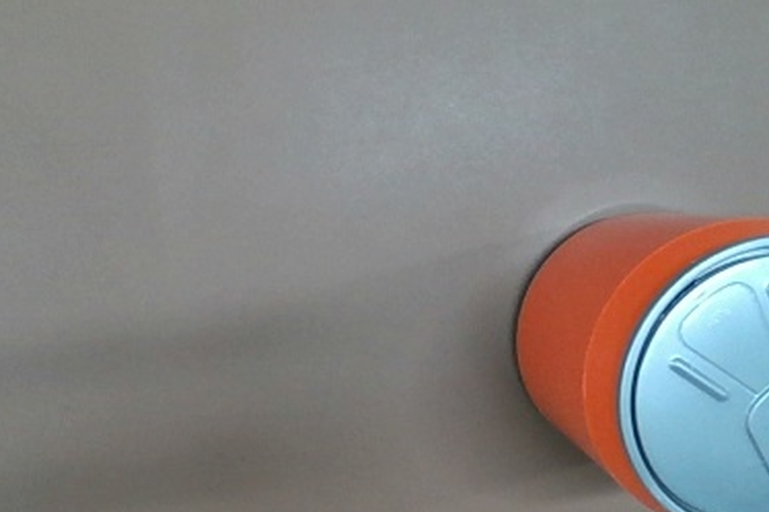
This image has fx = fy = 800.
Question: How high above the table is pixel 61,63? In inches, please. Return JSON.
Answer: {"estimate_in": 0.0}

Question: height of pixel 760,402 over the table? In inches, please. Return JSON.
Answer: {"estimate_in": 8.1}

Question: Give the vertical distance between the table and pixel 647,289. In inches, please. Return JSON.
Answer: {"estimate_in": 7.3}

